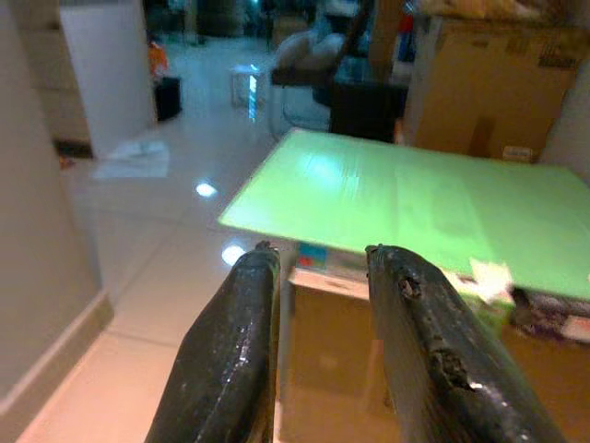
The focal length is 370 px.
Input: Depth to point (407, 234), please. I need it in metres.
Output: 0.523
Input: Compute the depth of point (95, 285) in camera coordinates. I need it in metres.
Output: 0.949
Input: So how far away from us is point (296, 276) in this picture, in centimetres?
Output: 46.3
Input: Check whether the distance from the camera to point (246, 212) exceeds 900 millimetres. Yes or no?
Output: No
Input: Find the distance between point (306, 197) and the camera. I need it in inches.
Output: 23.3
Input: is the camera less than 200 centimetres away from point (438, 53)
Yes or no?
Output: Yes
